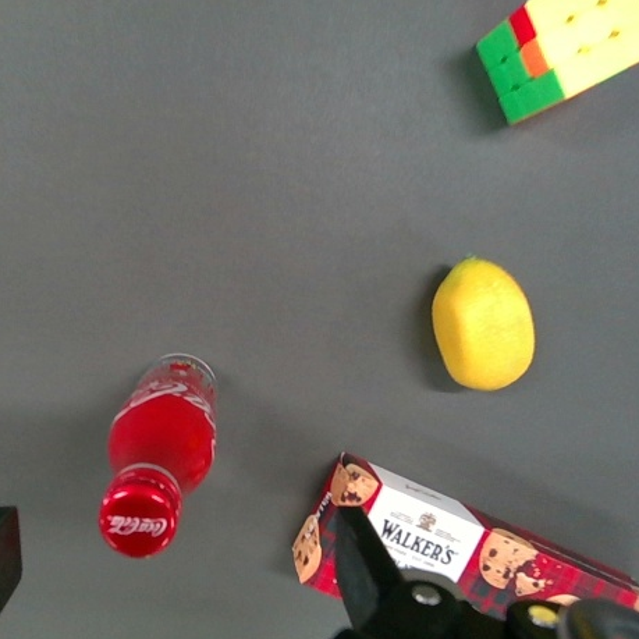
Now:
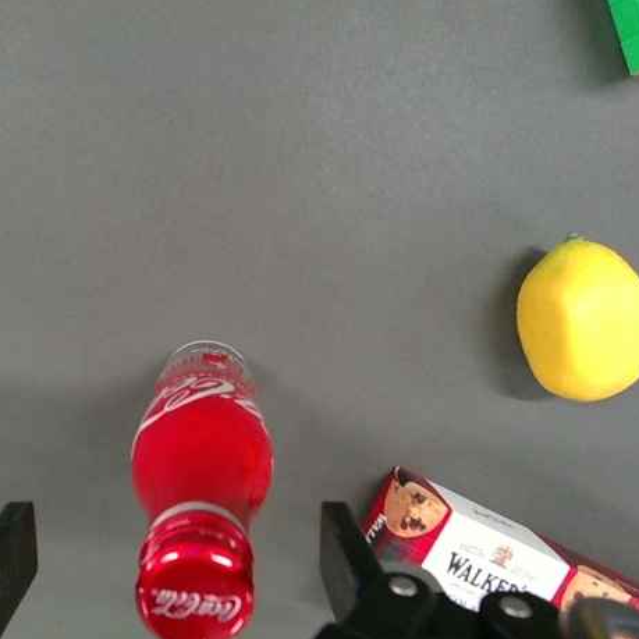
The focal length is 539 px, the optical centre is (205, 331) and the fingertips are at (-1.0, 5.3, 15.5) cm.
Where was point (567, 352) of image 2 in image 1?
[464, 350]
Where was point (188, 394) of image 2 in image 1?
[148, 394]
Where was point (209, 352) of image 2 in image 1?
[176, 363]
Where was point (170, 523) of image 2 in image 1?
[123, 475]
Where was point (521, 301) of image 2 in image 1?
[434, 309]
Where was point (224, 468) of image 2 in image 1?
[169, 444]
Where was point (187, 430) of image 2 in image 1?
[145, 419]
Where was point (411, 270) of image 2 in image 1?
[343, 288]
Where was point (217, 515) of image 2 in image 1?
[158, 472]
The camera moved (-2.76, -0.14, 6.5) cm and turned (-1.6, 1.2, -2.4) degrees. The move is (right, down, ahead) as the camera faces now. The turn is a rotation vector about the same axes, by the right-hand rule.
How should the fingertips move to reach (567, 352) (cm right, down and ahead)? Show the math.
In image 1: (464, 350)
Lens distortion: small
Without the rotation = (464, 350) rotated by (1.6, -1.2, 2.4) degrees = (449, 345)
Shift in x = 449 − 567 = -118 px
Pixels from centre = 449 − 205 = 244 px
Depth = (focal length × move right − pixels from centre × move ahead) / shift = (539 × (-2.76) − 244 × 6.5) / (-118) = (-1487.64 − 1586) / (-118) = -3073.64 / (-118) = 26.0 cm
Right of the camera ≈ 17.7 cm
Down from the camera ≈ 1.0 cm
Offset = (right, down, depth) − fingertips = (17.7, 1.0, 26.0) − (-1.0, 5.3, 15.5) = (18.7, -4.3, 10.5) cm
Would the fingertips close on that exact spot? no
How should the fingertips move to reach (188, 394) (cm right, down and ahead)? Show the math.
In image 1: (148, 394)
Lens distortion: small
Without the rotation = (148, 394) rotated by (1.6, -1.2, 2.4) degrees = (134, 376)
Shift in x = 134 − 188 = -54 px
Pixels from centre = 134 − 205 = -71 px
Depth = (focal length × move right − pixels from centre × move ahead) / shift = (539 × (-2.76) − (-71) × 6.5) / (-54) = (-1487.64 − (-461.5)) / (-54) = -1026.14 / (-54) = 19.0 cm
Right of the camera = (x − centre x) × depth / focal length = (188 − 205) × 19.0 / 539 = -0.6 cm
Down from the camera = (y − centre y) × depth / focal length = (394 − 331) × 19.0 / 539 = 2.2 cm
Offset = (right, down, depth) − fingertips = (-0.6, 2.2, 19.0) − (-1.0, 5.3, 15.5) = (0.4, -3.1, 3.5) cm
Would the fingertips close on that exact spot? no
